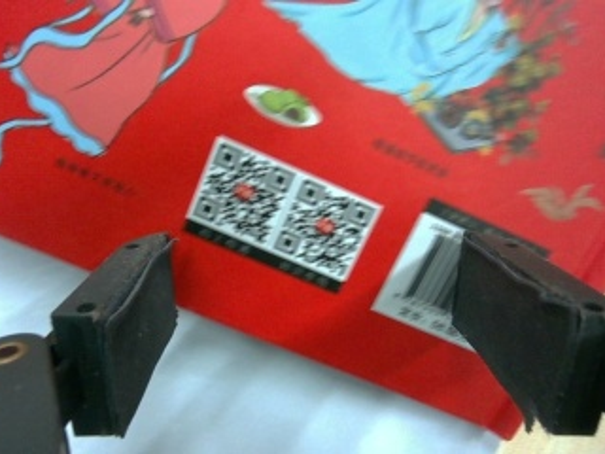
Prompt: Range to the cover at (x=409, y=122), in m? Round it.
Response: 0.09m, roughly.

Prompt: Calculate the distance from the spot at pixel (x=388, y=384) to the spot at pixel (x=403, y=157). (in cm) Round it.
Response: 6cm

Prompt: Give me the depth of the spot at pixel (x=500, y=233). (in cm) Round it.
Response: It's 10cm away.

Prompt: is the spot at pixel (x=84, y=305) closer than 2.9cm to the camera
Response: No.

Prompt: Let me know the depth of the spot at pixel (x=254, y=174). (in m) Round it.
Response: 0.09m or so.

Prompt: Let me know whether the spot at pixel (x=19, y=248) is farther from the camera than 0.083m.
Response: Yes.

